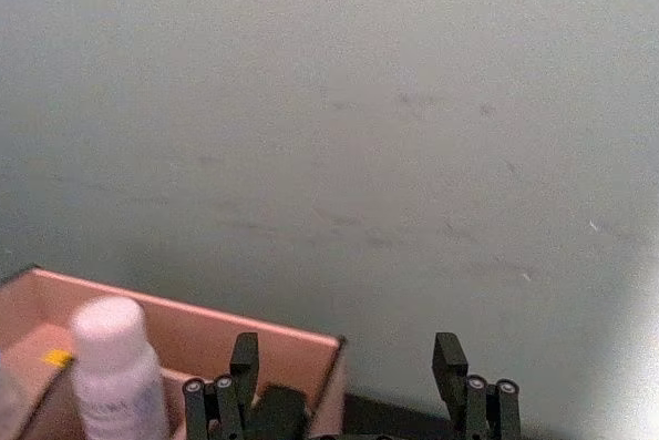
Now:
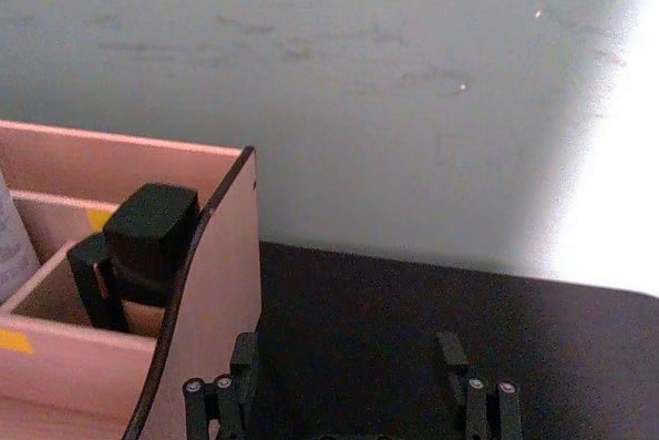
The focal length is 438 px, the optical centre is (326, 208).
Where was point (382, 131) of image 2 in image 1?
[452, 306]
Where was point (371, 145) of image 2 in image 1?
[441, 317]
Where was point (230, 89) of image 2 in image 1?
[321, 263]
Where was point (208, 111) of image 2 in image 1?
[300, 278]
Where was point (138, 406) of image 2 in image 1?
out of view
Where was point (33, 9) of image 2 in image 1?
[172, 194]
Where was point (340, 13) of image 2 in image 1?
[418, 214]
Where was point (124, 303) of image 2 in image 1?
out of view
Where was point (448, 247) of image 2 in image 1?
hidden
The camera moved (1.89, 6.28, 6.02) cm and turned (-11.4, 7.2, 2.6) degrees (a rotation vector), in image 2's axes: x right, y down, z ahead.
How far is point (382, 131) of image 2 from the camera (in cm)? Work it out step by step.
Match in image 1: (452, 306)
Lens distortion: small
With the camera's turn undone = (452, 306) rotated by (11.4, -7.2, -2.6) degrees = (394, 211)
Disparity in y = 211 - 131 = 80 px
Pixels from centre = 211 - 208 = 3 px
Depth = (focal length · move down - pixels from centre · move ahead) / disparity = (438 · 6.28 - 3 · 6.02) / 80 = (2750.64 - 18.06) / 80 = 2732.58 / 80 = 34.2 cm
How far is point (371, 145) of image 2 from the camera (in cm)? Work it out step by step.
Match in image 1: (441, 317)
Lens distortion: small
With the camera's turn undone = (441, 317) rotated by (11.4, -7.2, -2.6) degrees = (384, 222)
Disparity in y = 222 - 145 = 77 px
Pixels from centre = 222 - 208 = 14 px
Depth = (focal length · move down - pixels from centre · move ahead) / disparity = (438 · 6.28 - 14 · 6.02) / 77 = (2750.64 - 84.28) / 77 = 2666.36 / 77 = 34.6 cm
